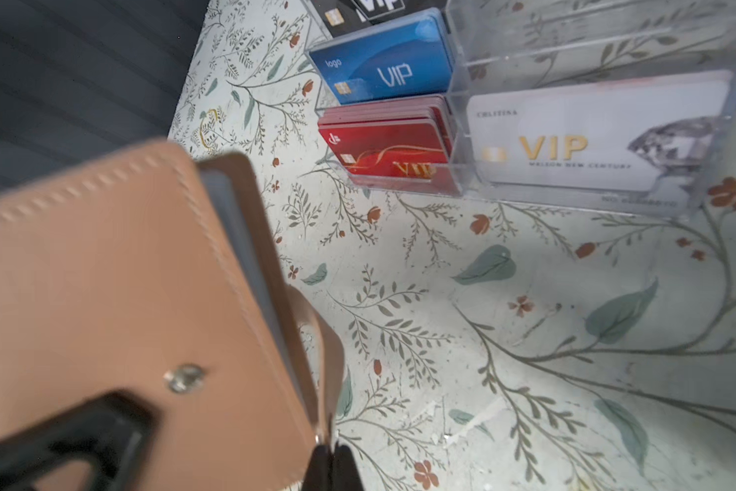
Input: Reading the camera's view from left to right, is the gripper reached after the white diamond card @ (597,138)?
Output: no
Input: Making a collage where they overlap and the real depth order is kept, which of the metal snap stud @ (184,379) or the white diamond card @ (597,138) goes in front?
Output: the metal snap stud
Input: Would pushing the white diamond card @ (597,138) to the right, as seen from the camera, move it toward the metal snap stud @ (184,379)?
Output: no
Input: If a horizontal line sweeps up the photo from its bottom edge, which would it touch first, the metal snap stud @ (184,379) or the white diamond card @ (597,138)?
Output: the metal snap stud
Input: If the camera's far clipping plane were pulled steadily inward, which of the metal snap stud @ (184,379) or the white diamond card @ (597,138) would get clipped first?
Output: the white diamond card
